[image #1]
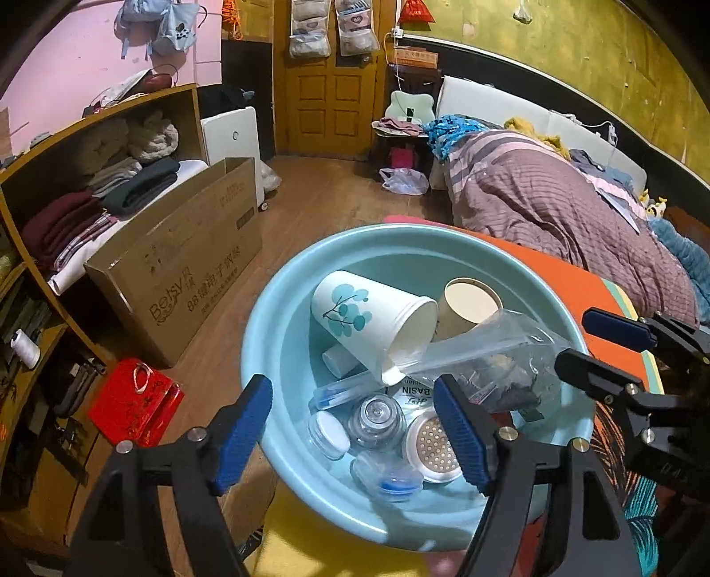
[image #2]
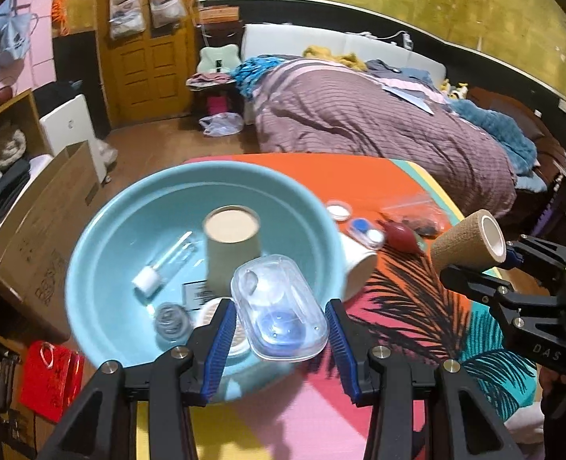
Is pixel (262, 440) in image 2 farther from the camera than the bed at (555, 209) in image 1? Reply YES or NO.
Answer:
NO
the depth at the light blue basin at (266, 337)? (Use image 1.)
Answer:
Approximately 175 mm
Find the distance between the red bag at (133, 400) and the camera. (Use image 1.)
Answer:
Approximately 605 mm
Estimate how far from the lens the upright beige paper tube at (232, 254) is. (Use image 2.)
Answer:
Approximately 226 mm
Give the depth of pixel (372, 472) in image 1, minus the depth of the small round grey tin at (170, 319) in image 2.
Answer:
-51 mm
